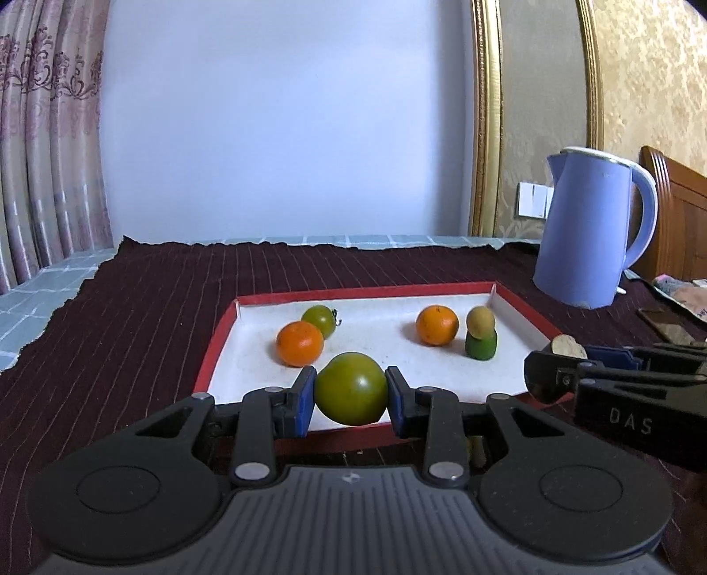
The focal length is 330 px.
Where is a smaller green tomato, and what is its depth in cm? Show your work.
Position in the image: (318, 321)
Edges: (309, 307), (335, 329)
Span in pixels = sqrt((335 - 309)^2 + (329 - 307)^2) = 34 px
True span: about 3.4 cm
Depth = focal length * true span / span in pixels = 330 * 3.4 / 34 = 33.0 cm
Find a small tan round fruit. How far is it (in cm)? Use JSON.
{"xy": [480, 321], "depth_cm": 27.8}
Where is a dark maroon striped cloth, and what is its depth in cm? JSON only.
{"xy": [146, 301], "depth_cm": 40.5}
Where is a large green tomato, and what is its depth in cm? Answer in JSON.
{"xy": [351, 388], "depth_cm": 12.8}
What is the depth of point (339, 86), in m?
0.786
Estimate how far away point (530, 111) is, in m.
0.683
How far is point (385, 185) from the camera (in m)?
0.897
